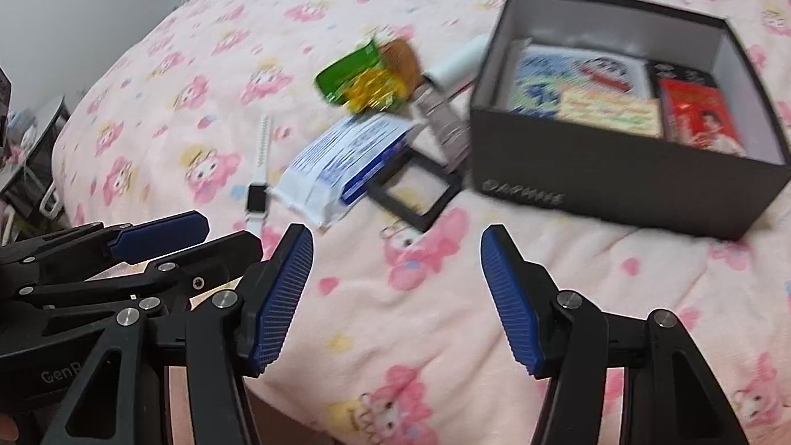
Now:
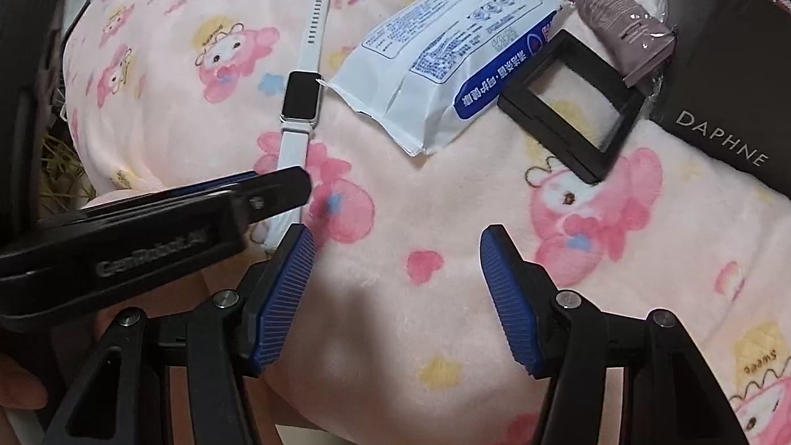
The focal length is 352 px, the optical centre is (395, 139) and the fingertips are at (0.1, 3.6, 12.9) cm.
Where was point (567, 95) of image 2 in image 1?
[410, 183]
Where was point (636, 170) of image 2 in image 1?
[449, 222]
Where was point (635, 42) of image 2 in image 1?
[451, 145]
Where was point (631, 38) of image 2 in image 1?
[449, 142]
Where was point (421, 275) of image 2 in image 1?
[326, 290]
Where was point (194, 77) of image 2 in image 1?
[186, 187]
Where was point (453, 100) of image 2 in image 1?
[338, 196]
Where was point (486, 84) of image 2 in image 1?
[357, 185]
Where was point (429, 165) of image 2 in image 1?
[328, 232]
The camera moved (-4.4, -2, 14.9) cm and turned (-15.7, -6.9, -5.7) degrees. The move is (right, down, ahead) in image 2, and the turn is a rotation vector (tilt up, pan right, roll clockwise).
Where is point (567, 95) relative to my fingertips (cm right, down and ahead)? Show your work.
Same point in image 1: (410, 183)
Lens distortion: too large to triangulate
Depth by eye ≈ 18.7 cm
Right of the camera ≈ 10.1 cm
Down from the camera ≈ -2.6 cm
From the fingertips = (right, down, depth) − fingertips = (10.1, -2.6, 18.7) − (0.1, 3.6, 12.9) = (10.0, -6.2, 5.8) cm
Between the fingers? no
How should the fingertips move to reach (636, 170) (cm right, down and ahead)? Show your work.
Same point in image 1: (449, 222)
Lens distortion: too large to triangulate
Depth by eye ≈ 15.1 cm
Right of the camera ≈ 12.6 cm
Down from the camera ≈ 1.6 cm
From the fingertips = (right, down, depth) − fingertips = (12.6, 1.6, 15.1) − (0.1, 3.6, 12.9) = (12.5, -2.0, 2.2) cm
Between the fingers? no
